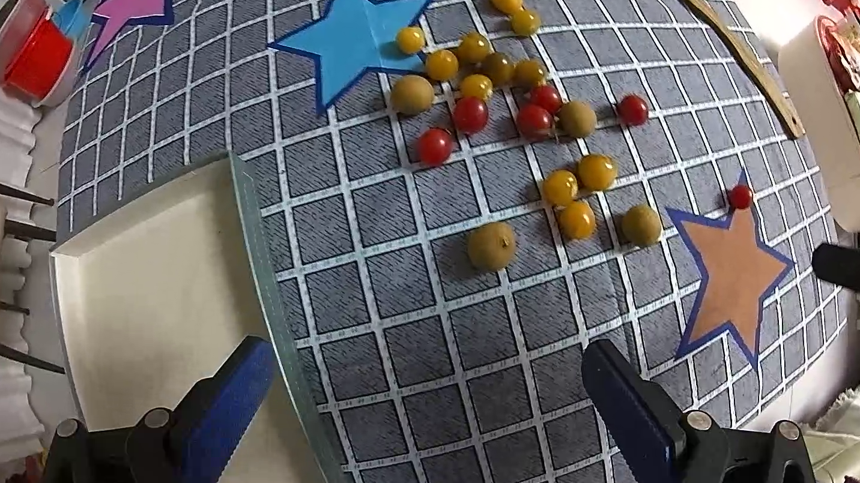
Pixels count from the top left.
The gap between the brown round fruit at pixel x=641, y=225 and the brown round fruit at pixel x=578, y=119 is 53 mm.
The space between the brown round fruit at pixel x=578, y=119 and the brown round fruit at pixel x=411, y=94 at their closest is 80 mm.
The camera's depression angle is 82 deg.
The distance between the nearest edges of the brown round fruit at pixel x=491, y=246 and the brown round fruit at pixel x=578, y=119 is 75 mm.
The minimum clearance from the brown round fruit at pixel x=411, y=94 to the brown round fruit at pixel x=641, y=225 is 137 mm.
